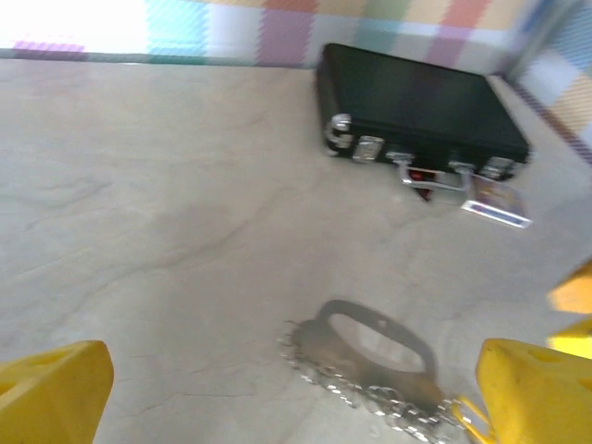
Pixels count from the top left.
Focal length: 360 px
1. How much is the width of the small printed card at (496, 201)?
80mm wide.
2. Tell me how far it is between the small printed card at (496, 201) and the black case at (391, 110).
They're about 189mm apart.
